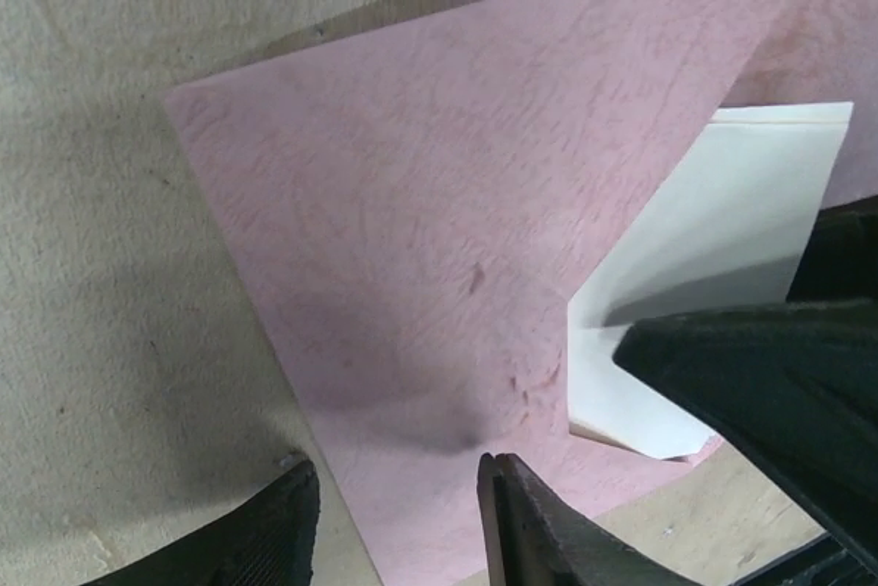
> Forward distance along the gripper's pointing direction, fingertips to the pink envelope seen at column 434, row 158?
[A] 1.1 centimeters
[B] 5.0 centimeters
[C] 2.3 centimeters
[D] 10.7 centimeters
C
